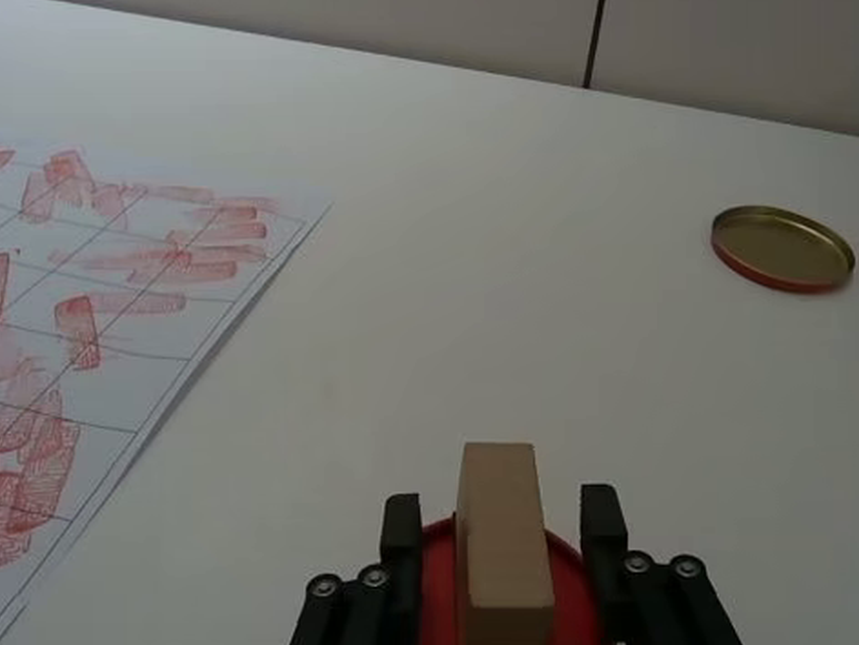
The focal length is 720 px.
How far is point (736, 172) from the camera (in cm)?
39.1
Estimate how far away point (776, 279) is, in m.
0.307
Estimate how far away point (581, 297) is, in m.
0.295
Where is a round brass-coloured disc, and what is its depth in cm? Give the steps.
Position in the image: (778, 248)
Endpoints: (711, 226), (850, 272)
Size in the image = √((850 - 711)² + (272 - 226)²) = 146 px
Physical size ≈ 6.4 cm
Distance from the camera = focal length · physical size / size in the image = 720 · 6.4 / 146 = 31.6 cm
